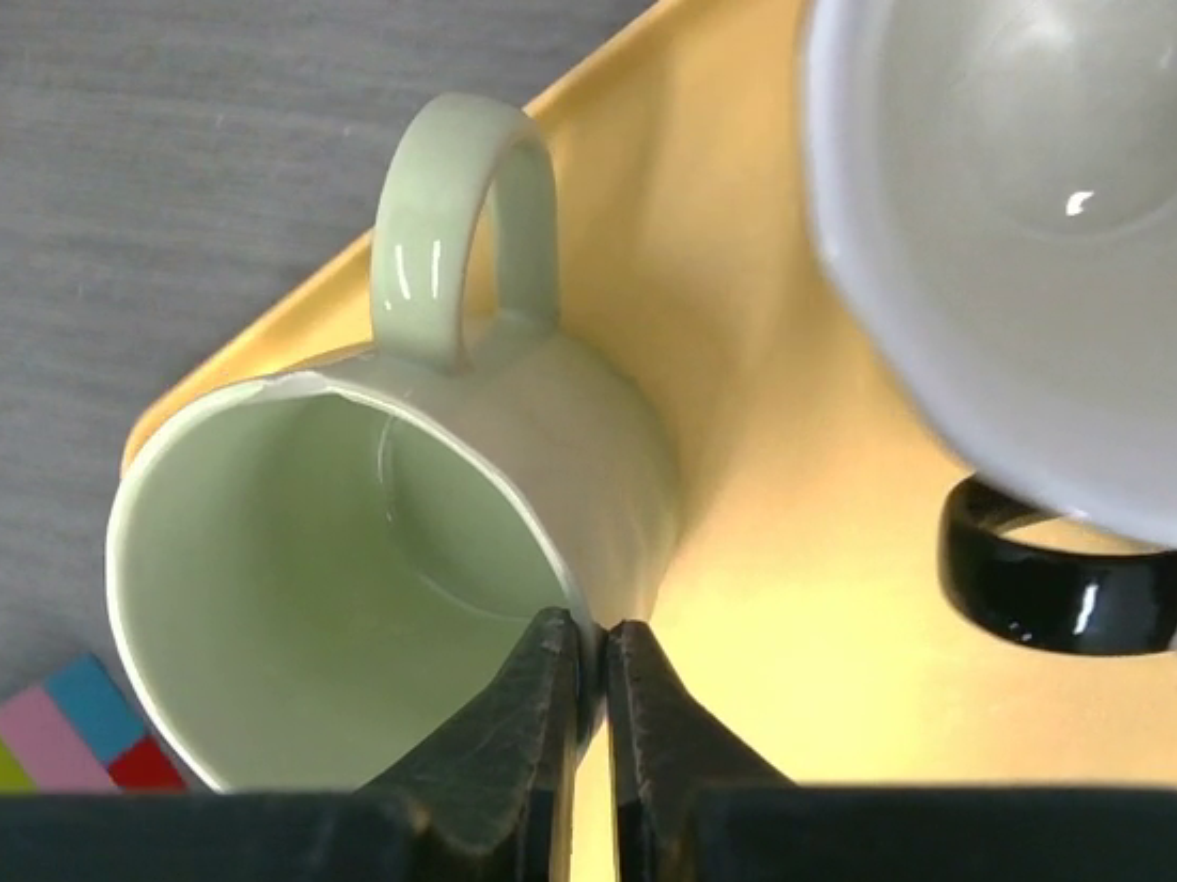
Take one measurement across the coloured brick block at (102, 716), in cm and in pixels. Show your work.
True size ~ 3.1 cm
Opposite edges: (67, 669), (127, 749)
Apparent size = sqrt((127 - 67)**2 + (749 - 669)**2) = 100 px
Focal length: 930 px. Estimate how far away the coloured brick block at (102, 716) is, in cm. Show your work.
Depth = focal length * true size / apparent size = 930 * 3.1 / 100 = 28.8 cm
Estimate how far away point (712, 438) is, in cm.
21.1
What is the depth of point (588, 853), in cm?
26.2
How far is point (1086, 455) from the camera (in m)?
0.09
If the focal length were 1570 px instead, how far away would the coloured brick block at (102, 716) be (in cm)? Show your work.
Depth = focal length * true size / apparent size = 1570 * 3.1 / 100 = 48.7 cm
